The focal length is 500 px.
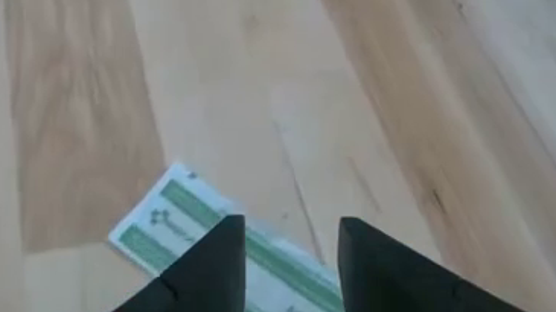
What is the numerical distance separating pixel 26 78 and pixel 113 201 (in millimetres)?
56

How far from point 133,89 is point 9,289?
78 millimetres

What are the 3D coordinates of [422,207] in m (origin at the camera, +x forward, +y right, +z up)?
(0.184, 0.052, -0.019)

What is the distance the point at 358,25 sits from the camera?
8.90 inches

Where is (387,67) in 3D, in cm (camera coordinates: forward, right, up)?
(21.7, 4.7, 3.8)

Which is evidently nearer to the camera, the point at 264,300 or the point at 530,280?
the point at 264,300

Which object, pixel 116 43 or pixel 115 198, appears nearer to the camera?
pixel 115 198

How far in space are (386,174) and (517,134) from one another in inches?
2.81

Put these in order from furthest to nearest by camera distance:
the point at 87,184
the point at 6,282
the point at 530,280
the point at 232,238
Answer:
1. the point at 530,280
2. the point at 87,184
3. the point at 6,282
4. the point at 232,238

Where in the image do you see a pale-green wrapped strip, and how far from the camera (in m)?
[282,294], 0.150 m

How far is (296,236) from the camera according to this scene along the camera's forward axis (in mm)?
164

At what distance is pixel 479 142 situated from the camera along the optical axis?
0.686 ft

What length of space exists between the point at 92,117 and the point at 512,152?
0.17 meters

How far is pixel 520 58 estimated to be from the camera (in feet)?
0.81

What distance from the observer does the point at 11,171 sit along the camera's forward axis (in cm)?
14.8

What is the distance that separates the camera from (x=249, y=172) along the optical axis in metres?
0.17

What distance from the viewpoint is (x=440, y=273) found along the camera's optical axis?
0.260 ft

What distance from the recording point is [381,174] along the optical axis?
0.19 metres
